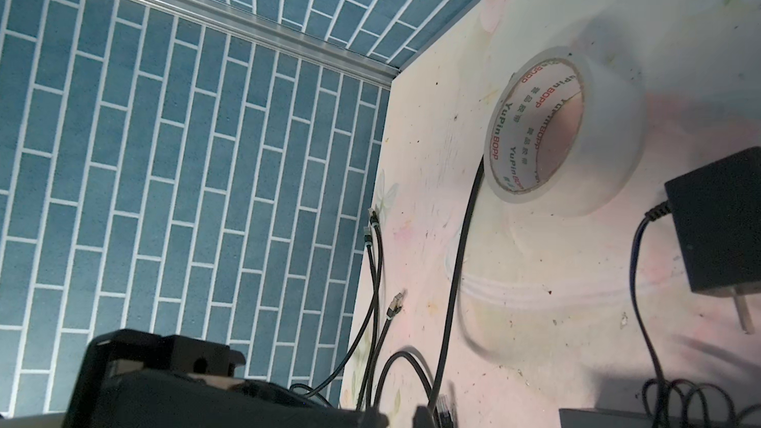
[INFO] object width the tape roll: 98 mm.
[INFO] depth of the tape roll: 269 mm.
